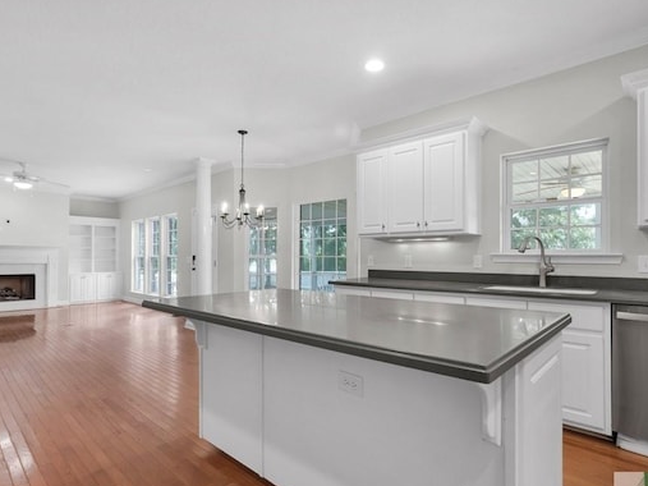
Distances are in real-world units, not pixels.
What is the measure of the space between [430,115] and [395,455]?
339 centimetres

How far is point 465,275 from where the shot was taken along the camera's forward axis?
3533 mm

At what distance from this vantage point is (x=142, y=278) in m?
9.41

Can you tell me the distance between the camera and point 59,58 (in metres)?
3.07

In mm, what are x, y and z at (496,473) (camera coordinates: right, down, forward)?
(545, 727, 1119)

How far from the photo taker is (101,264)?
398 inches

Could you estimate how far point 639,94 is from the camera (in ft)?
8.02

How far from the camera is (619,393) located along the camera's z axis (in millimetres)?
2192

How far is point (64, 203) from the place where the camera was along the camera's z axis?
879 centimetres

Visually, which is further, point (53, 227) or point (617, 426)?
point (53, 227)

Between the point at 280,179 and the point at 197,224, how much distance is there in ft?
5.07

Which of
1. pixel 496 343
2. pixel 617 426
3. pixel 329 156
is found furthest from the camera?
pixel 329 156

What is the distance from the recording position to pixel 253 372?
194 centimetres

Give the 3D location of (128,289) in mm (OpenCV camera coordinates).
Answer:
(-5080, 1230, 9758)

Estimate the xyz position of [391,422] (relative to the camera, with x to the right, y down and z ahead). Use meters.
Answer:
(0.26, 0.68, 1.37)

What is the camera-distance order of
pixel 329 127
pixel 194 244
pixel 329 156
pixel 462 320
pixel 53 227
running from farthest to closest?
pixel 53 227 → pixel 194 244 → pixel 329 156 → pixel 329 127 → pixel 462 320

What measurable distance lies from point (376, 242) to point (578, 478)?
2.90 metres

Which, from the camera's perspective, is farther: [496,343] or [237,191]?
[237,191]

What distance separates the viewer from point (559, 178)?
10.2 feet

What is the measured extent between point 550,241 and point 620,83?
127cm

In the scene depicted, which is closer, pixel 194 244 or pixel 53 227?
pixel 194 244

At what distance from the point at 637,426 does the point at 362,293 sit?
2.24m

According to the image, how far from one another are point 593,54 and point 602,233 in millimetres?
1383
